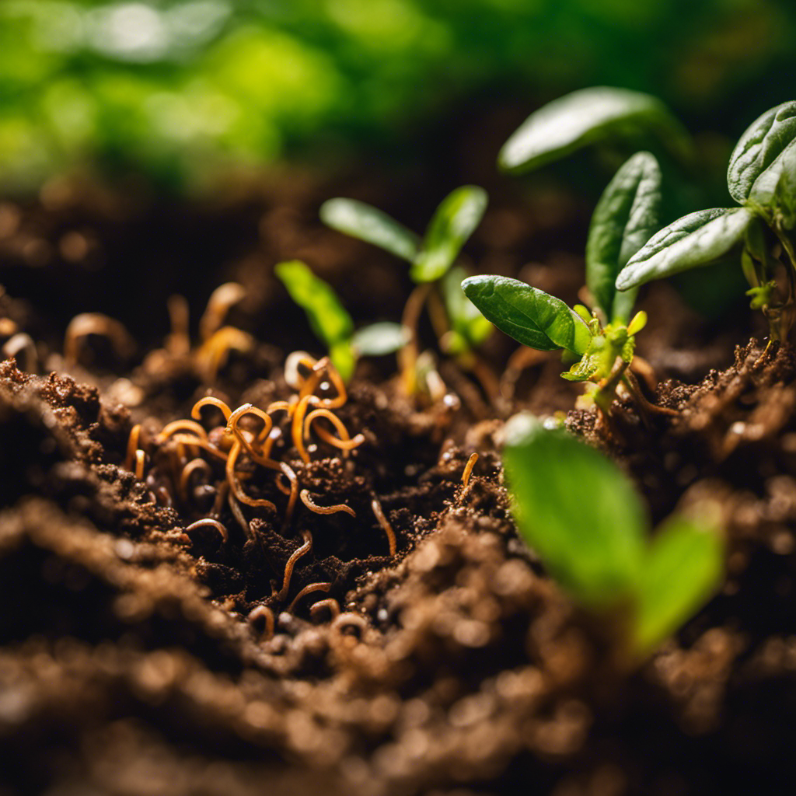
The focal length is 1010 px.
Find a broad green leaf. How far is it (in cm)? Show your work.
Position in the image: (591, 126)
Edges: (504, 144), (671, 114)
Size in pixels = sqrt((671 - 504)^2 + (144 - 114)^2) = 170 px
Real size ≈ 3.1 cm
Distance from the camera = focal length * real size / size in pixels = 1010 * 3.1 / 170 = 18.4 cm
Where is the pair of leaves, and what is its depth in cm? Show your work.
Position in the image: (605, 534)
Edges: (505, 441), (692, 612)
Size in pixels = sqrt((692 - 505)^2 + (612 - 441)^2) = 253 px
Real size ≈ 2.8 cm
Distance from the camera = focal length * real size / size in pixels = 1010 * 2.8 / 253 = 11.2 cm
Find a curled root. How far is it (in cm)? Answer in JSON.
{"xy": [237, 486], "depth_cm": 15.4}
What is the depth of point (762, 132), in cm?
13.7
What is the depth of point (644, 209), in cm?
15.2
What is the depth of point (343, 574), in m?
0.147
